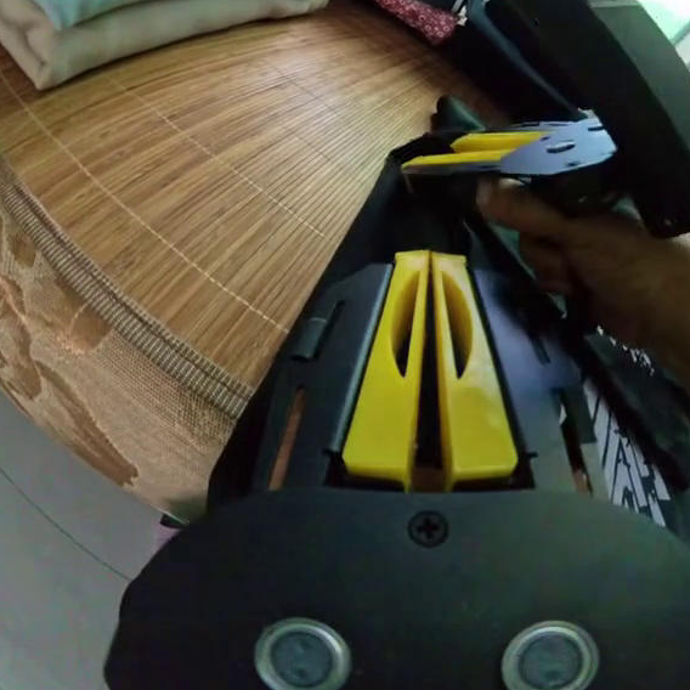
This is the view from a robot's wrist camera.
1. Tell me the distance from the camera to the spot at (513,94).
The camera is 50.6 centimeters from the spot at (513,94).
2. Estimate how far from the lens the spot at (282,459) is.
Approximately 7.3 centimeters.
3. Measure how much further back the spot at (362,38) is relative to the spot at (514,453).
33.0 centimeters behind.
